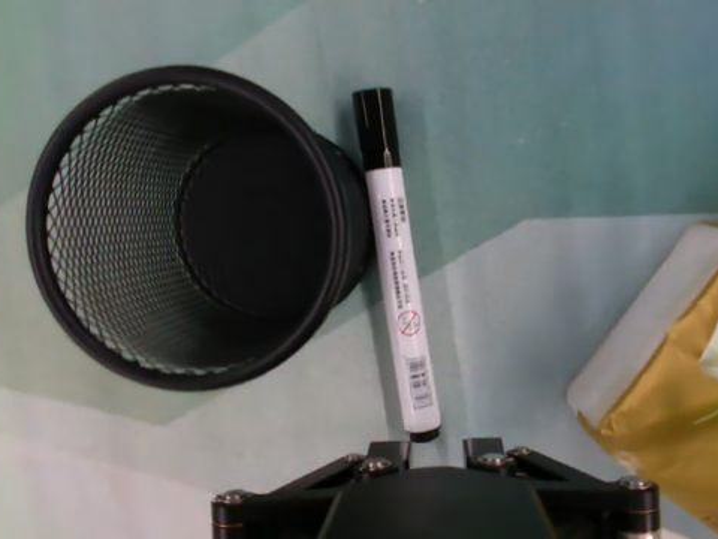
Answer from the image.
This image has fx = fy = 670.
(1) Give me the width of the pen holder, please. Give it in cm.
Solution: 8.8
